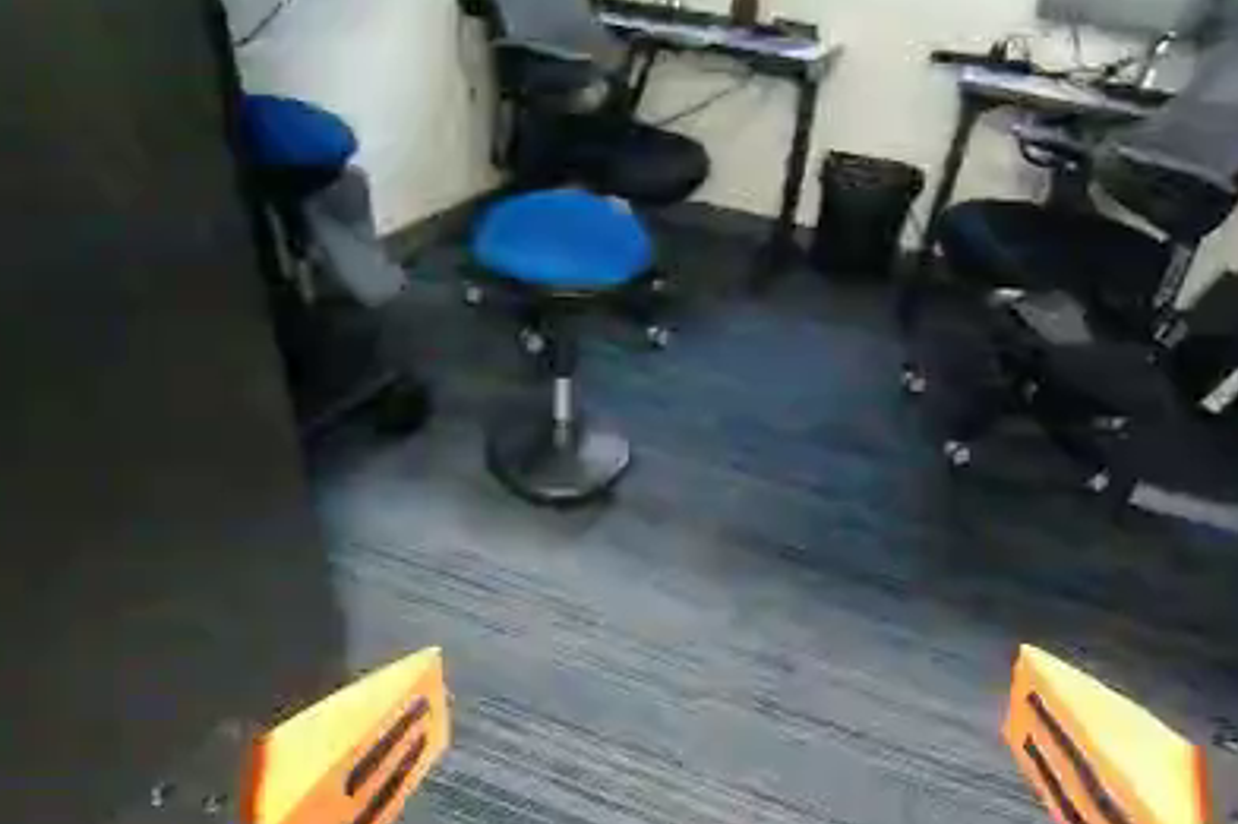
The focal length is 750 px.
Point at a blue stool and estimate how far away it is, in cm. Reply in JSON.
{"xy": [566, 247], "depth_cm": 131.3}
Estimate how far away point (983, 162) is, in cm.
276.3
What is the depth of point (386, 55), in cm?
221.0
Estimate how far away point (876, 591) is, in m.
1.525
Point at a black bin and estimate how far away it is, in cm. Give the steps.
Position in the image: (866, 191)
Endpoints: (819, 212), (900, 224)
Apparent size = sqrt((900 - 819)**2 + (224 - 212)**2) = 82 px
Real size ~ 30.5 cm
Depth = focal length * real size / apparent size = 750 * 30.5 / 82 = 279.0 cm
